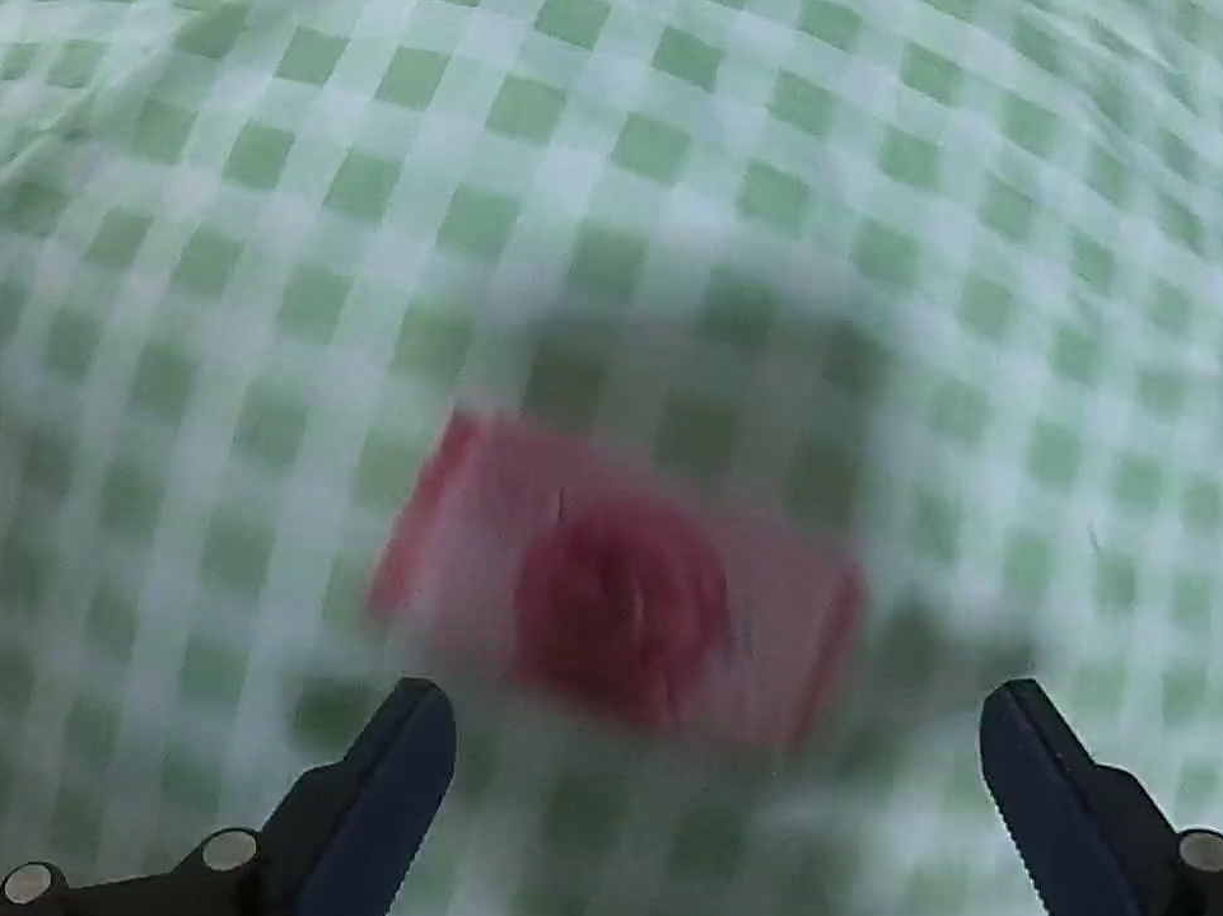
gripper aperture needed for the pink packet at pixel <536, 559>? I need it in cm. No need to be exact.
4 cm
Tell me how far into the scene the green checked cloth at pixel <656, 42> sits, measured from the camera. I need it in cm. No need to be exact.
13 cm
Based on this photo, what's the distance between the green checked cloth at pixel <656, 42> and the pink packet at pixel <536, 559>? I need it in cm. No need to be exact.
10 cm
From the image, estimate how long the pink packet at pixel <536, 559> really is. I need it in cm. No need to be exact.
8 cm
